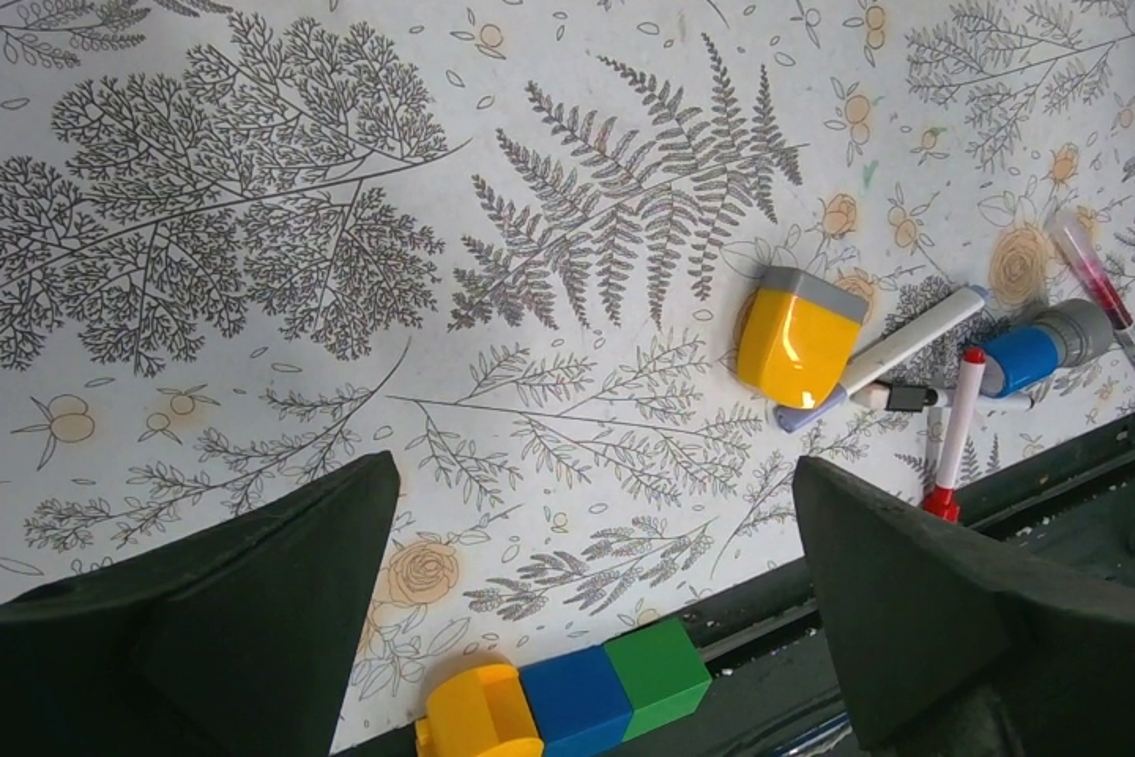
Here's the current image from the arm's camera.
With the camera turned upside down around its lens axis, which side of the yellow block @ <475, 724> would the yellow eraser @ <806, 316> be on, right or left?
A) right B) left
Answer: B)
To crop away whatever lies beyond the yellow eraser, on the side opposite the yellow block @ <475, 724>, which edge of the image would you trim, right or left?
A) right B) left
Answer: A)
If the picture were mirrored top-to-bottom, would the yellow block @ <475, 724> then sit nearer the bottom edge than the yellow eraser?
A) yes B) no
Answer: B)
